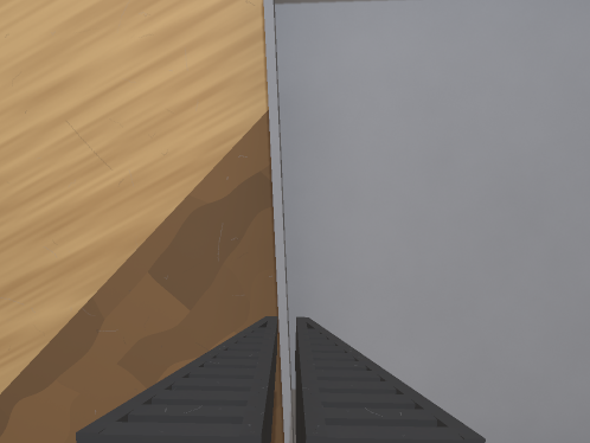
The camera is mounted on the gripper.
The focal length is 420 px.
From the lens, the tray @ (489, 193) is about twenty-one centimetres away.
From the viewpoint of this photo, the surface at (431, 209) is twenty-one centimetres away.
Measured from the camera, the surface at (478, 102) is twenty-one centimetres away.
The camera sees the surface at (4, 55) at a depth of twenty-one centimetres.
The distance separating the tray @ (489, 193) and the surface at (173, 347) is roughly eighteen centimetres.
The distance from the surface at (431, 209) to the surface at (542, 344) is nine centimetres.
